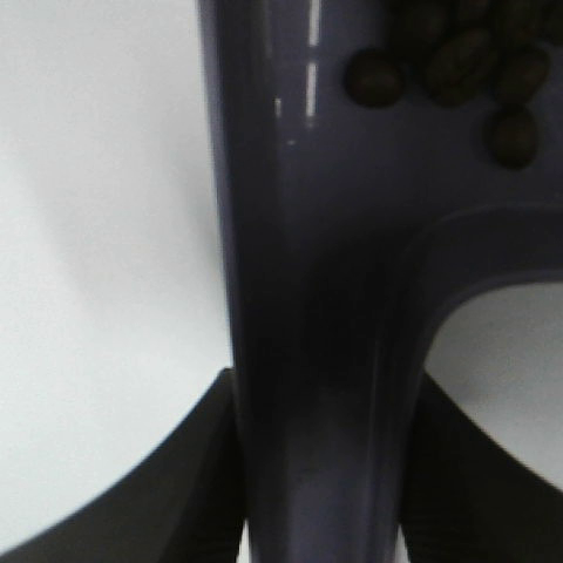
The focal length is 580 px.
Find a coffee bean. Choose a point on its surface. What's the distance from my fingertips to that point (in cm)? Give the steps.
Where the fingertips would meet: pixel (316, 408), depth: about 12.1 cm
Coffee bean: pixel (374, 79), depth: about 10.3 cm
Ahead = object depth - fingertip depth = 10.3 - 12.1 = -1.8 cm
Right of the fingertips: about 1.0 cm
Down from the fingertips: about -6.3 cm
Straight-line distance = sqrt(ahead^2 + right^2 + down^2) = sqrt((-1.8)^2 + 1.0^2 + (-6.3)^2) = 6.6 cm
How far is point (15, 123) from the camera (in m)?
0.131
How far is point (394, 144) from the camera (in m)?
0.108
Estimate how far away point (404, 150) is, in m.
0.108
